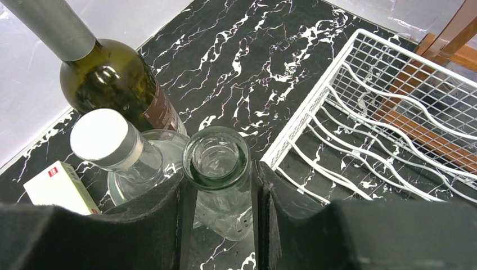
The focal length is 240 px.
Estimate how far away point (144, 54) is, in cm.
45.6
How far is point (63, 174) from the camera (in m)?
0.337
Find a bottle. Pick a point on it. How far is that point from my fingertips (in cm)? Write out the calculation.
Where the fingertips would meet: pixel (226, 166), depth: about 14.9 cm
Bottle: pixel (106, 77), depth: about 18.6 cm
Forward = object depth - fingertip depth = 18.6 - 14.9 = 3.7 cm
Right of the fingertips: about -9.4 cm
Down from the fingertips: about -6.4 cm
Distance = sqrt(forward^2 + right^2 + down^2) = sqrt(3.7^2 + (-9.4)^2 + (-6.4)^2) = 12.0 cm
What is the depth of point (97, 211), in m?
0.336
